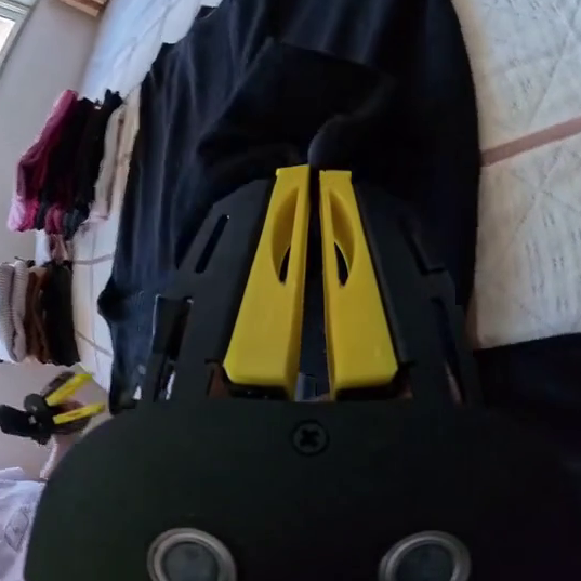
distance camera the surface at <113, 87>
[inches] 26.5
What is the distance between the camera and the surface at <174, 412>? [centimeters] 5.7
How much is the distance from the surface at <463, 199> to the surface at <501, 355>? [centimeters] 9.1
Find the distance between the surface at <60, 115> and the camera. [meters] 0.471
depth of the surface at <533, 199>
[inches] 5.0
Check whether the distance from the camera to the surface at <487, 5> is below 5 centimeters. no
